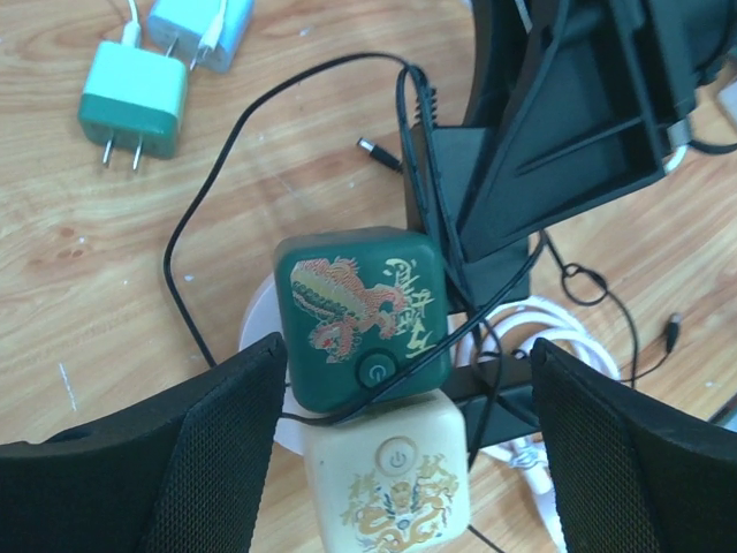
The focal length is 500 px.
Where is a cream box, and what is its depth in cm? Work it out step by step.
Pixel: (389, 485)
Edges: (314, 498), (465, 462)
Apparent size = sqrt((465 - 314)^2 + (498 - 462)^2) = 155 px
Actual size ≈ 5.3 cm
Depth = focal length * actual size / apparent size = 500 * 5.3 / 155 = 17.1 cm
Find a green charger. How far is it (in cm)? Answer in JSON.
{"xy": [134, 103], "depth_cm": 23.3}
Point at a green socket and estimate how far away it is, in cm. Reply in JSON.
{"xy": [361, 317], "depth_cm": 15.8}
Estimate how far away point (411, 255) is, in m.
0.159
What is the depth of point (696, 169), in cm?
40.6
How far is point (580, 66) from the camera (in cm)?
17.7
